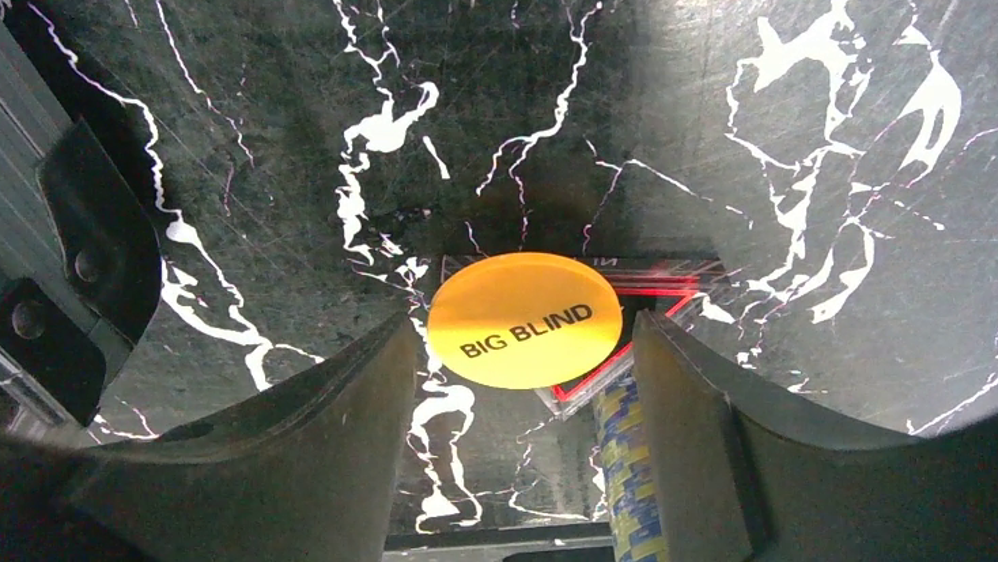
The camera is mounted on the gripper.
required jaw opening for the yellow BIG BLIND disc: 0.047m
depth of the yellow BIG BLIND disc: 0.142m
